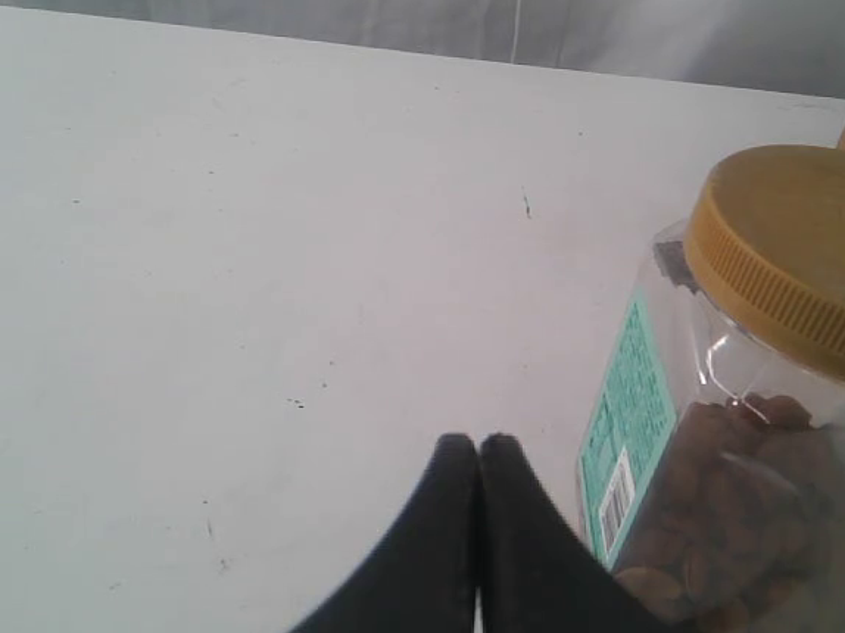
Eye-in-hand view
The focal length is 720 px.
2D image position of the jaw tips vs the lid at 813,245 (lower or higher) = lower
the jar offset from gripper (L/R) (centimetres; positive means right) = 7.3
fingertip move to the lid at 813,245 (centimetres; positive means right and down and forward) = 8.4, -2.0, 7.3
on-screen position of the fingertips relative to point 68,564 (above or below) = above
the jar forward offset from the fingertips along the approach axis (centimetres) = 6.0
